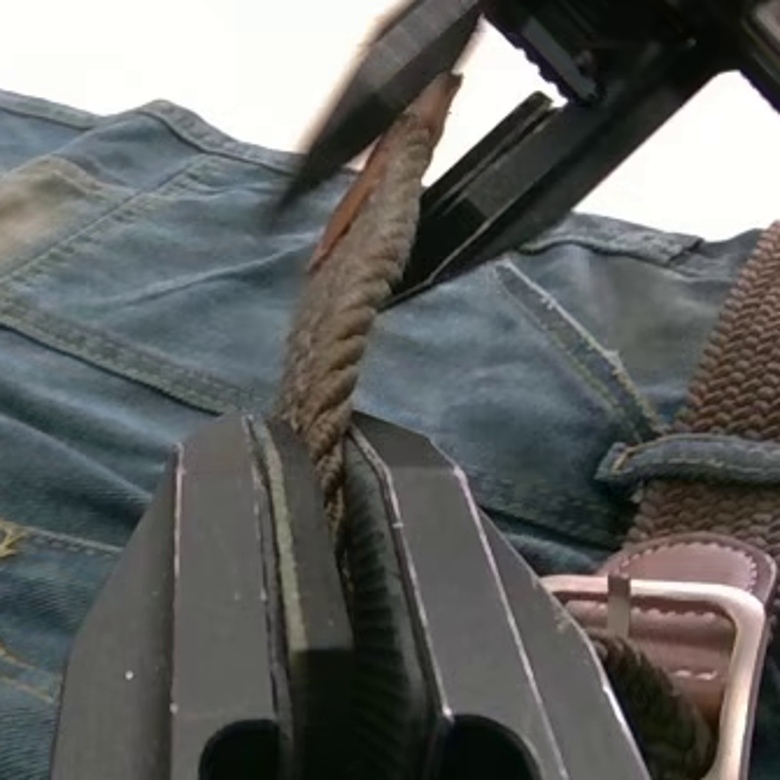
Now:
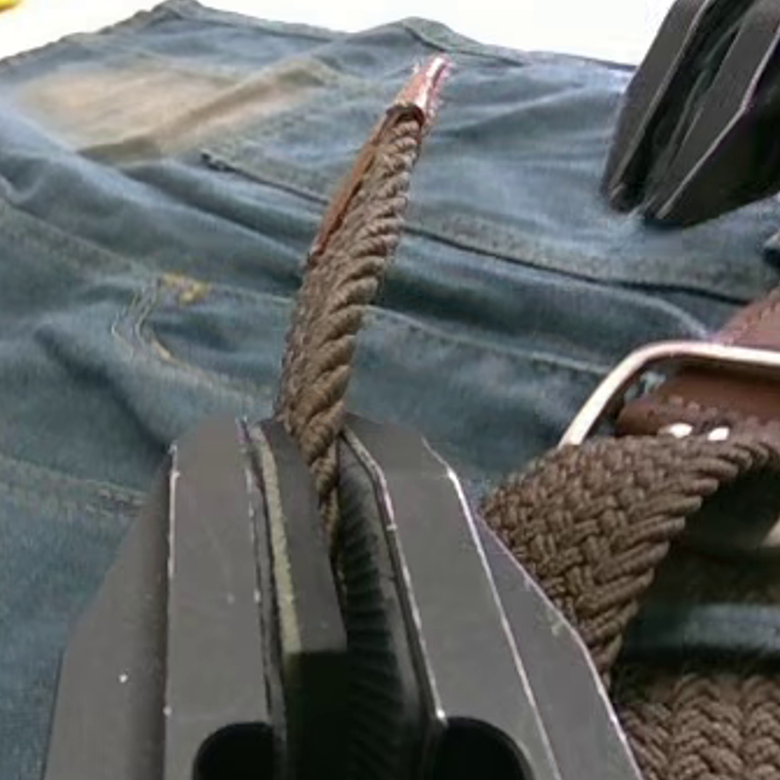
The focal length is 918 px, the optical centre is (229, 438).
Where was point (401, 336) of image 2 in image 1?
hidden
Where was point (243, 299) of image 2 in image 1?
[70, 549]
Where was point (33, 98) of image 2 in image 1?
out of view
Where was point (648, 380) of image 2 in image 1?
hidden
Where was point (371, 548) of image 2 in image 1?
on the gripper
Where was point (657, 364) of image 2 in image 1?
hidden
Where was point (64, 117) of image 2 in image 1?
out of view
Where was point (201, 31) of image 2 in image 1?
out of view
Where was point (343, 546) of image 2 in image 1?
on the gripper
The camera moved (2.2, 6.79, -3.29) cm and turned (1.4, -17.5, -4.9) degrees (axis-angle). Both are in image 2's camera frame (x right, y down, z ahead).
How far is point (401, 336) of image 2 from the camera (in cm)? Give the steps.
In image 1: hidden, so can't triangulate
Estimated depth ≈ 21.6 cm
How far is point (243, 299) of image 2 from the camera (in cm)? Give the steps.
In image 1: (70, 549)
Lens distortion: small
Corrected for the turn = (70, 549) rotated by (-1.4, 17.5, 4.9) degrees = (342, 569)
Shift in y = 569 - 299 = 270 px
Pixels from centre = 569 - 438 = 131 px
Depth = (focal length * move down - pixels from centre * move ahead) / shift = (918 * 6.79 - 131 * (-3.29)) / 270 = (6233.22 - (-430.99)) / 270 = 6664.21 / 270 = 24.7 cm
